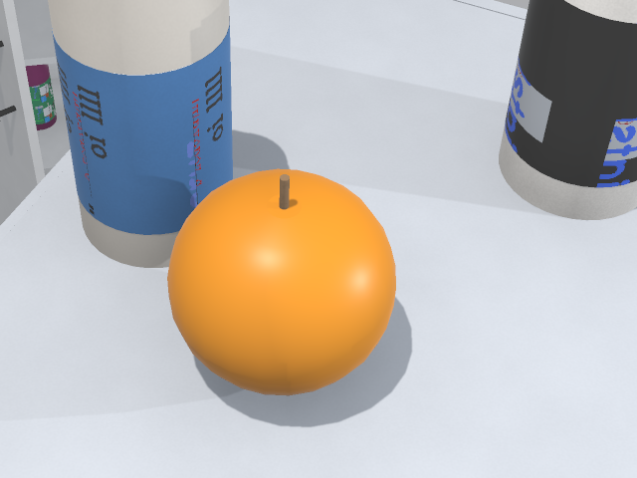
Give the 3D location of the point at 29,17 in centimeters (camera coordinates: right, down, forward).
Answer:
(-51.9, -39.7, 207.2)

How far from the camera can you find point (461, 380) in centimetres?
33.5

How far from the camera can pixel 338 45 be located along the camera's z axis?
44.6 cm

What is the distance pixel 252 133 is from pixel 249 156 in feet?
0.040

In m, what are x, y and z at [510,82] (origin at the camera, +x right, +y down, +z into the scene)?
(0.072, -0.059, 0.434)

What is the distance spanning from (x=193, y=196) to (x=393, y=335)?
73 mm

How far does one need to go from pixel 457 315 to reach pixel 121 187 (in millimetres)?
108

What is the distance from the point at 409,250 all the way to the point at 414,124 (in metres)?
0.062

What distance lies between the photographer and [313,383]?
0.307 meters

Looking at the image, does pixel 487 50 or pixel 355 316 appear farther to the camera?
pixel 487 50

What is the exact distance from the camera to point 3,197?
6.095 feet

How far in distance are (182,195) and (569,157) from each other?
123 mm

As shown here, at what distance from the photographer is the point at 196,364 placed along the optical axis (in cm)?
33.6

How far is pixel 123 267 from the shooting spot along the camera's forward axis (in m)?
0.361

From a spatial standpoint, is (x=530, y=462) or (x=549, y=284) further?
(x=549, y=284)

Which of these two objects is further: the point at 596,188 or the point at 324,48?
the point at 324,48

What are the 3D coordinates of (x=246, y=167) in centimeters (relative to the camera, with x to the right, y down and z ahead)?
(-2.5, -2.4, 39.5)

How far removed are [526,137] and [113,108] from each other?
0.137 metres

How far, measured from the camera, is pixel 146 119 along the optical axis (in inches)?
12.53

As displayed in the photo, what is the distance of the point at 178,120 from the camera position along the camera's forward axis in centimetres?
32.2

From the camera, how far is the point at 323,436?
32.0cm

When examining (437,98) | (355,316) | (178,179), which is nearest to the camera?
(355,316)

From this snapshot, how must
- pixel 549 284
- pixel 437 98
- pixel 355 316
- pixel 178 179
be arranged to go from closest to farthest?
pixel 355 316
pixel 178 179
pixel 549 284
pixel 437 98
